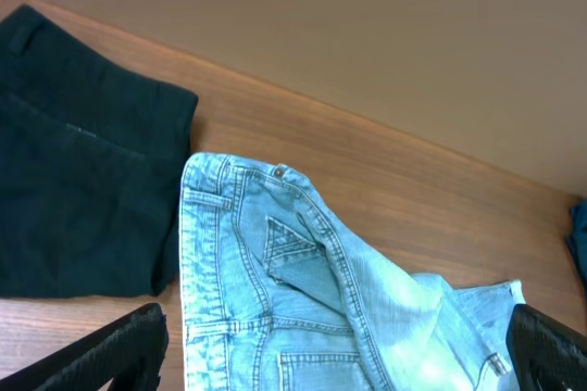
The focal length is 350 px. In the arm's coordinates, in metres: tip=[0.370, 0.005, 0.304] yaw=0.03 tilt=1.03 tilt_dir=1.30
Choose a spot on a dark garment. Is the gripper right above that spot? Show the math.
Dark garment: pixel (91, 121)
Where the gripper would land: (197, 369)
Gap right in the image ≈ -0.153 m
Gap up in the image ≈ 0.225 m
Image right, in the arm's axes = (cos(yaw), sin(yaw)) = (cos(0.03), sin(0.03)) = (1.000, 0.030)
Image up, in the arm's axes = (-sin(yaw), cos(yaw)) = (-0.030, 1.000)
Move = gap right × image right + gap up × image up = -0.153 × (1.000, 0.030) + 0.225 × (-0.030, 1.000) = (-0.160, 0.220) m
Target = tip + move = (0.370, 0.005) + (-0.160, 0.220) = (0.210, 0.225) m
Distance to move = √((-0.160)² + 0.220²) = 0.272 m
Lined up (within 0.02 m)? 0.272 ≥ 0.02, so no
